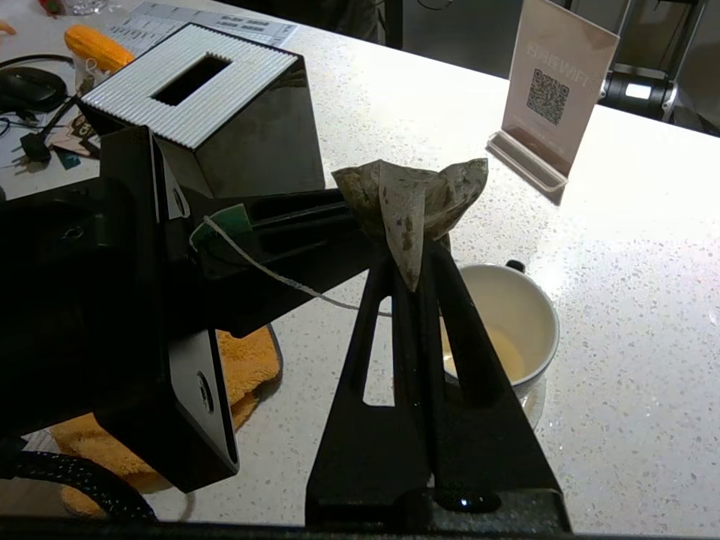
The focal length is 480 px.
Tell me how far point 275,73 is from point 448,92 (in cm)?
28.3

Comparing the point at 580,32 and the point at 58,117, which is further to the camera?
the point at 58,117

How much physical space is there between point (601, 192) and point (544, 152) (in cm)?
7.0

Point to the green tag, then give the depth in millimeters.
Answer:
[229, 223], 148 millimeters

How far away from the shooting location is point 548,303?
0.311m

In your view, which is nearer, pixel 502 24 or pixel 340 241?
pixel 340 241

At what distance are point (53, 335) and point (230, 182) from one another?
28.4 cm

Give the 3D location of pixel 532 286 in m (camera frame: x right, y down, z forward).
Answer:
(0.116, 0.012, 0.320)

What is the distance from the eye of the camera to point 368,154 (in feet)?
1.802

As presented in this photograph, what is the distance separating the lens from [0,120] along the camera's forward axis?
0.641m

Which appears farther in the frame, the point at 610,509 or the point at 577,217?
the point at 577,217

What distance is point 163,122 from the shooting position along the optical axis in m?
0.364

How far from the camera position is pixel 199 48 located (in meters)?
0.422

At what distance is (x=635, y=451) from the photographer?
341mm

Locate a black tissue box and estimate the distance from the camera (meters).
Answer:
(211, 112), 0.366 meters

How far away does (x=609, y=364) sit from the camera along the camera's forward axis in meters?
0.381

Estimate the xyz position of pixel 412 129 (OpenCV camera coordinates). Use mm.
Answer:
(61, -165, 567)

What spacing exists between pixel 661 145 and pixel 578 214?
0.146 meters

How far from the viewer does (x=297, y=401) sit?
393 mm
